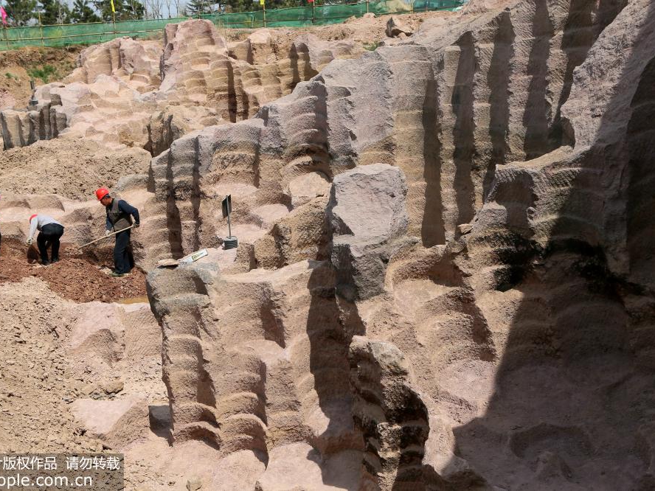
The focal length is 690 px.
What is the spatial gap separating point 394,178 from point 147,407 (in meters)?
3.44

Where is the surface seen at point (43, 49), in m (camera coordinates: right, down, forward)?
(-12.72, -8.76, 30.48)

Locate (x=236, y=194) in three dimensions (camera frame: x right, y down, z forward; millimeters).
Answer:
(-1291, -716, 9709)

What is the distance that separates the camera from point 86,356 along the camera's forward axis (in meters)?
8.14

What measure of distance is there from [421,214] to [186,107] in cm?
924

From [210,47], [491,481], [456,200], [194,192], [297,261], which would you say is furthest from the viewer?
[210,47]

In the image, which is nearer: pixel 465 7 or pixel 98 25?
pixel 465 7

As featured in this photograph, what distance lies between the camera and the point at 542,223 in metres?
5.35

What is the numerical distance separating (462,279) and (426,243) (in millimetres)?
3065

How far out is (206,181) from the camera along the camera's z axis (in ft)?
32.9

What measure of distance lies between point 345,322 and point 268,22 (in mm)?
25464

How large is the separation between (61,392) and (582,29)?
21.9ft

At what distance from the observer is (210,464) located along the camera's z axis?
623 centimetres

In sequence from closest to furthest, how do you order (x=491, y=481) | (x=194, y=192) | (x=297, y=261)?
(x=491, y=481)
(x=297, y=261)
(x=194, y=192)

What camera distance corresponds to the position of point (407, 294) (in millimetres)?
5734

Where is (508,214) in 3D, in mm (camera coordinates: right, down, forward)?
(1449, -251, 5532)

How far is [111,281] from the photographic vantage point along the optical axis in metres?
10.4

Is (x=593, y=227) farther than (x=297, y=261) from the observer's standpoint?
No

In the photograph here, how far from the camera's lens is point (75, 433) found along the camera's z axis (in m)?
6.62

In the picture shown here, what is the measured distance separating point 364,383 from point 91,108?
43.3ft

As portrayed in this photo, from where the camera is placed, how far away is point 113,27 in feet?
102

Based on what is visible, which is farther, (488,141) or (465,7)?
(465,7)

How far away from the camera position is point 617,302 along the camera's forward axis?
5.26m
